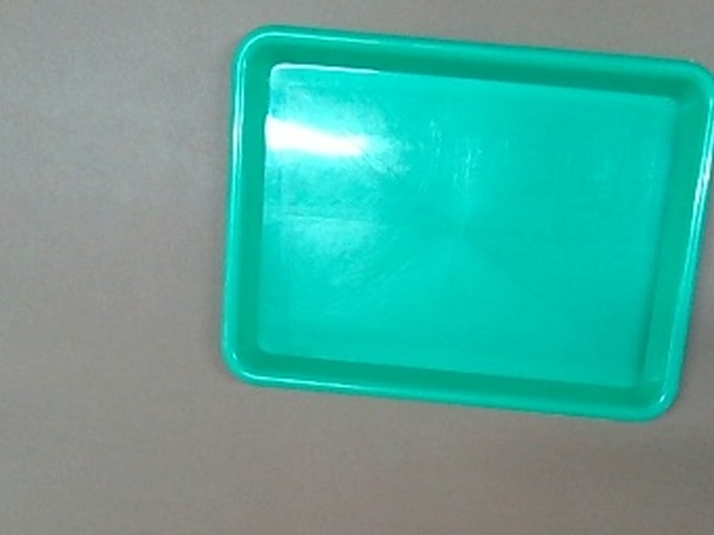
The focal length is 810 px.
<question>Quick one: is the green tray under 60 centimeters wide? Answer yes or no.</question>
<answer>yes</answer>
